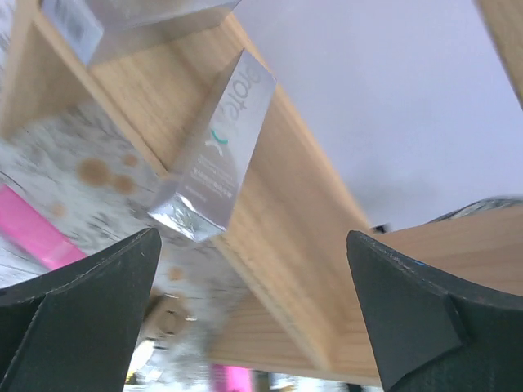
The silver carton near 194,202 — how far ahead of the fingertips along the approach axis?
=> For the fingertips to be even with the silver carton near 194,202, the arm must advance 4.6 centimeters.
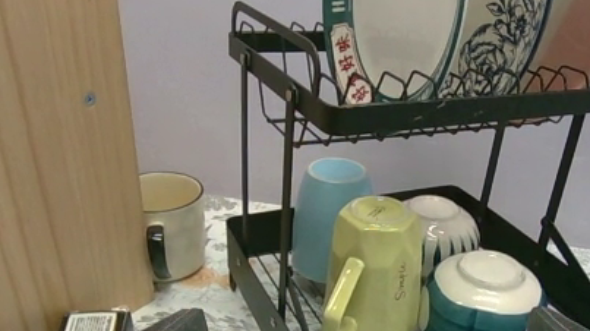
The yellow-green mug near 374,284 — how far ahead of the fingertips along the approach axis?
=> For the fingertips to be even with the yellow-green mug near 374,284, the arm must advance 18.9 centimeters.
